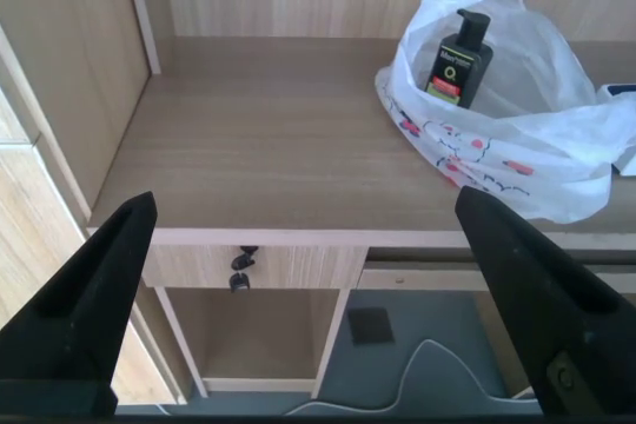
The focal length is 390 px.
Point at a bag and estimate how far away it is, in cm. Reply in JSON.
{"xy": [516, 119], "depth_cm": 39.2}
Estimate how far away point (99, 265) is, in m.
0.096
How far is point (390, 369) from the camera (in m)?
1.050
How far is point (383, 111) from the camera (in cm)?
57.2
